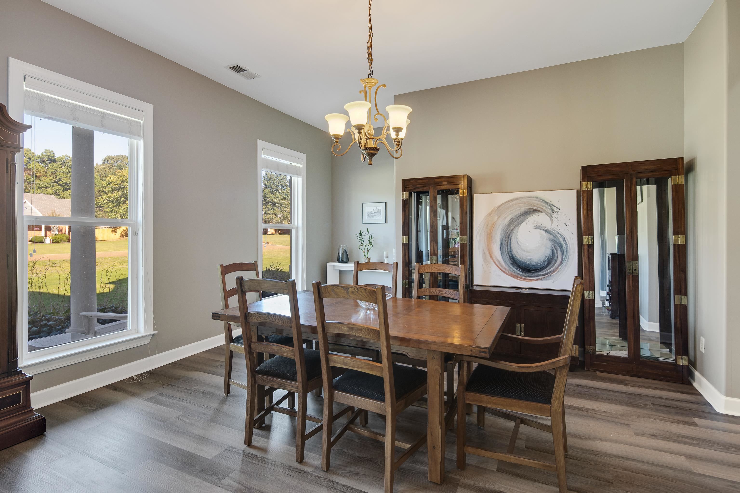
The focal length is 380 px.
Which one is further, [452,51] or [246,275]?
[246,275]

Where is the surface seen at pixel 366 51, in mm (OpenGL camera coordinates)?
(-33, 1818, -3518)

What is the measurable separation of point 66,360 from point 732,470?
4.32 metres

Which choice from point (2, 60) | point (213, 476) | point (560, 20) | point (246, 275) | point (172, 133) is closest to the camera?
point (213, 476)

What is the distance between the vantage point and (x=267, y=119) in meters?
4.95

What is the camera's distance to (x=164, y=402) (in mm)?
2805

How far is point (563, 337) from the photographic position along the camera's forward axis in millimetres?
1945

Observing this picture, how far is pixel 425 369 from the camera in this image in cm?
290

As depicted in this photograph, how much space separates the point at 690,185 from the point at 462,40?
2323 millimetres

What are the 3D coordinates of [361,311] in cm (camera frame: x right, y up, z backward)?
(-6, -43, -249)

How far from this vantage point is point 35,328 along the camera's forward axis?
281cm

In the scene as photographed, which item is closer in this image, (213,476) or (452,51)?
(213,476)

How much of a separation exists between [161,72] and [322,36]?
5.37 feet

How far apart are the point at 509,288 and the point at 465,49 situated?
7.77 feet

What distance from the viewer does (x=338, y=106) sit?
16.1 feet

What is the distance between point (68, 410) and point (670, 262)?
4.81 meters

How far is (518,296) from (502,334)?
1.49 metres

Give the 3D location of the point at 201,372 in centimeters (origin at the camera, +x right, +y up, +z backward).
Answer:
(-153, -114, -343)

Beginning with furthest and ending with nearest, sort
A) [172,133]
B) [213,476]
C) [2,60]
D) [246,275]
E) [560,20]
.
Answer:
[246,275], [172,133], [560,20], [2,60], [213,476]

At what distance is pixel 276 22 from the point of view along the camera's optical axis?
3.03 metres

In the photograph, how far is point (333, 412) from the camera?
215cm

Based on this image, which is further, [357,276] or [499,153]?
[499,153]

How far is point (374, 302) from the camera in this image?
1.72 metres
